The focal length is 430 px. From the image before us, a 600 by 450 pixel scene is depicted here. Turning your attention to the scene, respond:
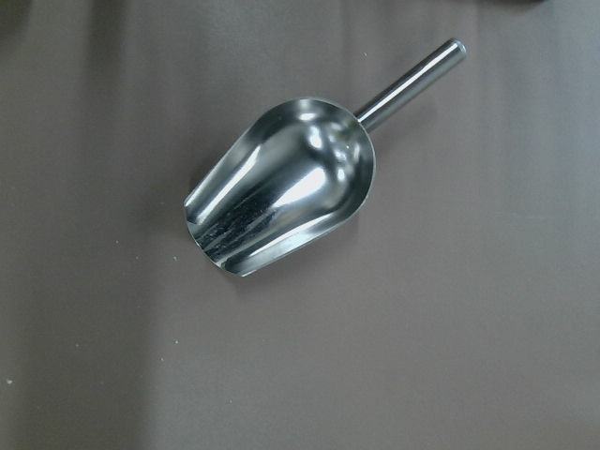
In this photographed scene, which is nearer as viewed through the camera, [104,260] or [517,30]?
[104,260]

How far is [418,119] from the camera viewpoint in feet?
1.20

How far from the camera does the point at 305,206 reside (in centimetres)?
32.6

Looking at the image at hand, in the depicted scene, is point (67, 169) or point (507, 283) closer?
point (67, 169)

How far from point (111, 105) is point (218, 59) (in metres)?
0.09

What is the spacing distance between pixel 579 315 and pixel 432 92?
23.4cm

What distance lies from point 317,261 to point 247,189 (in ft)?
0.27

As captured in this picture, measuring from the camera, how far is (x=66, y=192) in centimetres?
32.0

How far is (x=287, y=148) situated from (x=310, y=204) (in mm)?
45

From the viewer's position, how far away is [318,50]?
356mm

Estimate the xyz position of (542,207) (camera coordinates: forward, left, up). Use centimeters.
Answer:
(37.9, -21.1, 1.4)

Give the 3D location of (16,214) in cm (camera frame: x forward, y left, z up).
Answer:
(31.5, 20.7, 0.7)

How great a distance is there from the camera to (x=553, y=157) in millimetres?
383

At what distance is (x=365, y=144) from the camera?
308mm

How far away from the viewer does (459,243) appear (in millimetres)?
366

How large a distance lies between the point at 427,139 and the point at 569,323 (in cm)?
20.4

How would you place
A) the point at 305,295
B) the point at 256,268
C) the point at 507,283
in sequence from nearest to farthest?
the point at 256,268
the point at 305,295
the point at 507,283

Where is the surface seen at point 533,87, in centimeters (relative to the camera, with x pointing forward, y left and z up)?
(38.4, -20.7, 12.1)

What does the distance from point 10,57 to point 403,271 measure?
1.124ft

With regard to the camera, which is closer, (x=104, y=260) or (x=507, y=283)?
(x=104, y=260)

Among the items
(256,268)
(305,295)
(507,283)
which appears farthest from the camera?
(507,283)

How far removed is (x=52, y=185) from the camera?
1.047 feet

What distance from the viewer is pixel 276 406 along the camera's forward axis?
33.6cm
